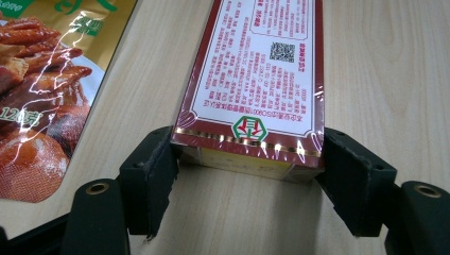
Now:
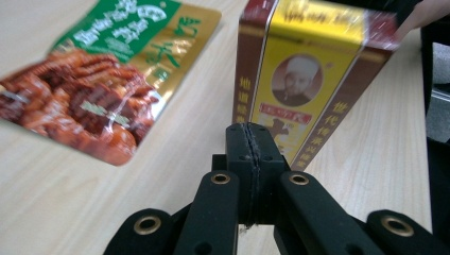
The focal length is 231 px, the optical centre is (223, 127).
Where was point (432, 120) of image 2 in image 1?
hidden
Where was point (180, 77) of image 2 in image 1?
[122, 25]
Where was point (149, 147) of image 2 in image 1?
[90, 153]
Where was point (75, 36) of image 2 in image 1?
out of view
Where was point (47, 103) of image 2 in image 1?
out of view
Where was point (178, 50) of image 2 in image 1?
out of view
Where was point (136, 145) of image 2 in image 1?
[66, 155]
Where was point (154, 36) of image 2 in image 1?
out of view
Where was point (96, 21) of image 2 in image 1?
out of view
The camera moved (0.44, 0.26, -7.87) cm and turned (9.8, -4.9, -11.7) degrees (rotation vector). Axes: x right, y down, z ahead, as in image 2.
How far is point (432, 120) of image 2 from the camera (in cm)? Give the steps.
In image 1: hidden, so can't triangulate
Depth by eye ~ 103.8 cm
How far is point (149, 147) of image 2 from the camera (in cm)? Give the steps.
In image 1: (90, 153)
Lens distortion: small
Without the rotation = (90, 153) rotated by (-9.8, 4.9, 11.7) degrees = (106, 166)
Parallax in x = 106 - 149 = -43 px
Pixels from centre = 106 - 223 = -117 px
Depth = (focal length * move right - pixels from centre * move ahead) / parallax = (231 * 0.44 - (-117) * (-7.87)) / (-43) = (101.64 - 920.79) / (-43) = -819.15 / (-43) = 19.1 cm
